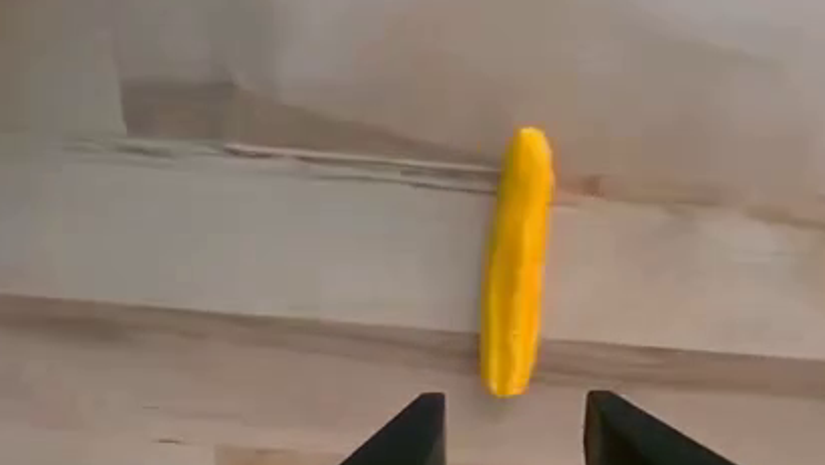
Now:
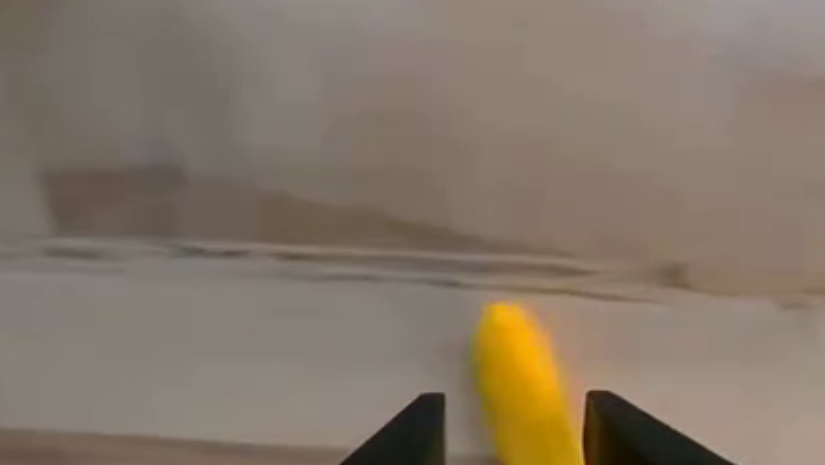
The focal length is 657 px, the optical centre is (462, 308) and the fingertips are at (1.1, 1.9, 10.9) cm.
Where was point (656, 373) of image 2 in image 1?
[579, 263]
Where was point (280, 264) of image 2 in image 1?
[299, 165]
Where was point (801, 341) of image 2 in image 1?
[683, 241]
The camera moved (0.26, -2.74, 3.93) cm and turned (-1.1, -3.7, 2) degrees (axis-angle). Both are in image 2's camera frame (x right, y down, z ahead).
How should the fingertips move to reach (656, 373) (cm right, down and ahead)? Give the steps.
Same point in image 1: (579, 263)
Lens distortion: small
Without the rotation = (579, 263) rotated by (1.1, 3.7, -2) degrees = (622, 245)
Disparity in y = 245 - 373 = -128 px
Pixels from centre = 245 - 308 = -63 px
Depth = (focal length · move down - pixels from centre · move ahead) / disparity = (657 · (-2.74) - (-63) · 3.93) / (-128) = (-1800.18 - (-247.59)) / (-128) = -1552.59 / (-128) = 12.1 cm
Right of the camera = (x - centre x) · depth / focal length = (656 - 462) · 12.1 / 657 = 3.6 cm
Down from the camera = (y - centre y) · depth / focal length = (373 - 308) · 12.1 / 657 = 1.2 cm
Offset = (right, down, depth) - fingertips = (3.6, 1.2, 12.1) - (1.1, 1.9, 10.9) = (2.5, -0.7, 1.2) cm
Would closing now pinch that exact spot? maybe
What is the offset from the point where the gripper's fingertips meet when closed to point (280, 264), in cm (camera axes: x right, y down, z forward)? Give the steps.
Same point in image 1: (299, 165)
Lens distortion: small
Without the rotation = (299, 165) rotated by (1.1, 3.7, -2) degrees = (338, 159)
Disparity in y = 159 - 264 = -105 px
Pixels from centre = 159 - 308 = -149 px
Depth = (focal length · move down - pixels from centre · move ahead) / disparity = (657 · (-2.74) - (-149) · 3.93) / (-105) = (-1800.18 - (-585.57)) / (-105) = -1214.61 / (-105) = 11.6 cm
Right of the camera = (x - centre x) · depth / focal length = (280 - 462) · 11.6 / 657 = -3.2 cm
Down from the camera = (y - centre y) · depth / focal length = (264 - 308) · 11.6 / 657 = -0.8 cm
Offset = (right, down, depth) - fingertips = (-3.2, -0.8, 11.6) - (1.1, 1.9, 10.9) = (-4.3, -2.7, 0.7) cm
Would closing now pinch that exact spot? no
